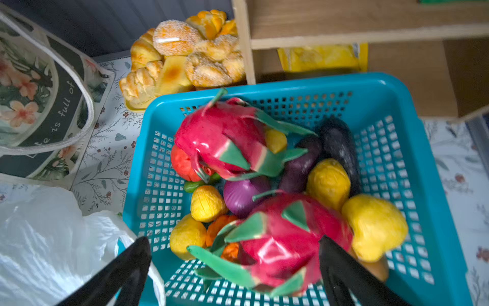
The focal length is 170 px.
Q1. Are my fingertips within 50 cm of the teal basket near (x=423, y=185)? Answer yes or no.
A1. Yes

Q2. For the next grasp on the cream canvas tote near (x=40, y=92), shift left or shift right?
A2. Left

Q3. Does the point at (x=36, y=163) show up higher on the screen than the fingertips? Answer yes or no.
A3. Yes

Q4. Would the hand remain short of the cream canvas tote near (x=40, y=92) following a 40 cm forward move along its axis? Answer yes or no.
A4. No

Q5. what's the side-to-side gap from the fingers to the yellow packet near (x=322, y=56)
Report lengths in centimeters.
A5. 15.8 cm right

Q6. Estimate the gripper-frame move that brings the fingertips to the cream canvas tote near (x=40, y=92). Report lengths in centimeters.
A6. 30.5 cm left, 4.1 cm up, 22.0 cm forward

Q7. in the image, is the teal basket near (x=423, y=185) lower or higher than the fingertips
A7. Higher

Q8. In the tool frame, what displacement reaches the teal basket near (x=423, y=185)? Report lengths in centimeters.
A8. 19.4 cm right, 2.2 cm down, 7.7 cm forward

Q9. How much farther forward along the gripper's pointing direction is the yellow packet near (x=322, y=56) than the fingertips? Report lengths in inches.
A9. 10.8 in

